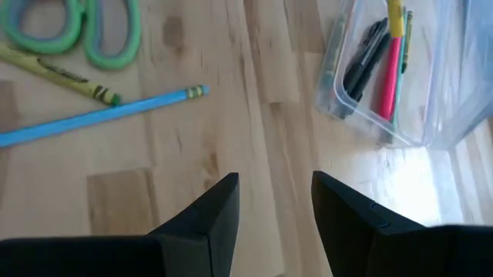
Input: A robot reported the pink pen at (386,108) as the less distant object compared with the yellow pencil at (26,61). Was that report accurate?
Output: no
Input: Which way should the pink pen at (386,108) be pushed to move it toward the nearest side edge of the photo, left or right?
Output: right
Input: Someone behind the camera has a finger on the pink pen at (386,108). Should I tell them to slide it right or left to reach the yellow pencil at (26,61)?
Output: left
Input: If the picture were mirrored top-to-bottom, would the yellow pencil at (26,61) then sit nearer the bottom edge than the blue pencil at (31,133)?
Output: yes
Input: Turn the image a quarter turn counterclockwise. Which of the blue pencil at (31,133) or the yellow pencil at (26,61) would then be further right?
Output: the blue pencil
